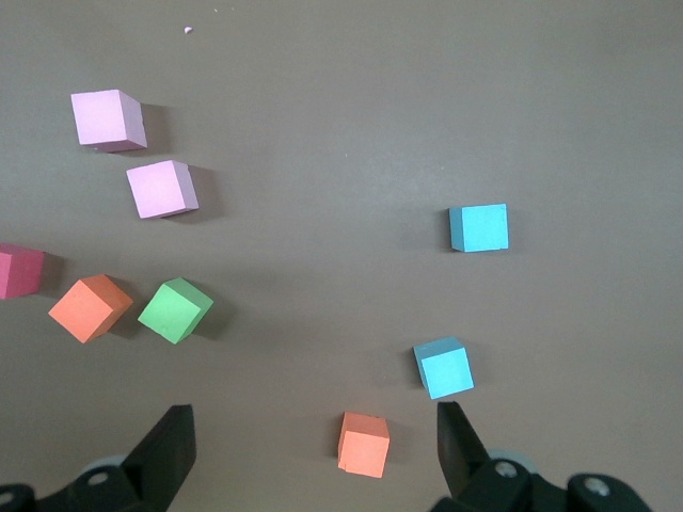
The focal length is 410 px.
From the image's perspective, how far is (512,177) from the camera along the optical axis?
0.587m

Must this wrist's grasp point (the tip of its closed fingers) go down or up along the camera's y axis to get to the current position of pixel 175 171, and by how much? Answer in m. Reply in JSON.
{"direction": "up", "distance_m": 0.169}

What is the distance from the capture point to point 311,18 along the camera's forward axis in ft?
1.832

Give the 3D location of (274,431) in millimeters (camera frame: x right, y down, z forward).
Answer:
(-103, 259, 614)

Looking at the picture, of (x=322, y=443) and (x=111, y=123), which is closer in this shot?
(x=111, y=123)

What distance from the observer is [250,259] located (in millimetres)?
589

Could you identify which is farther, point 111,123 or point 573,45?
point 573,45

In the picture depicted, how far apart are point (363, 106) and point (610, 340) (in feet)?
1.652

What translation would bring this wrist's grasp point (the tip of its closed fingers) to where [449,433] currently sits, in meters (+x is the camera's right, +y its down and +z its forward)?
(0.044, -0.004, -0.033)

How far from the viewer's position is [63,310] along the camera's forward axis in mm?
532

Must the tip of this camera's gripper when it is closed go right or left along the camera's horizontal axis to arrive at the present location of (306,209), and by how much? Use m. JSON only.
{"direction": "left", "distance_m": 0.041}

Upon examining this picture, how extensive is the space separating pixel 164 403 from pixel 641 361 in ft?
2.354

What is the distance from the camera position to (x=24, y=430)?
604 mm

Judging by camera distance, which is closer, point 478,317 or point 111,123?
point 111,123

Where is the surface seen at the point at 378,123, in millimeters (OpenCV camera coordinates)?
(48, -188, 575)

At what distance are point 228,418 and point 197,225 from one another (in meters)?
0.288

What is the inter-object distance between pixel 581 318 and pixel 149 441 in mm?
638

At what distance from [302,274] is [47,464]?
47.7 centimetres

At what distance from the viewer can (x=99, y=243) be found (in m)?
0.583

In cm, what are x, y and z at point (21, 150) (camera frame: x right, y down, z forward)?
(-44.7, -14.8, 56.7)

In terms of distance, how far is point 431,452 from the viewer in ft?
2.045

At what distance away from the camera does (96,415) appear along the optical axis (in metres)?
0.605

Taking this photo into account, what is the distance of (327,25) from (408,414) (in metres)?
0.568

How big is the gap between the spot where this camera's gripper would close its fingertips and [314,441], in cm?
50.3

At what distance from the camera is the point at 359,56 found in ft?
1.854
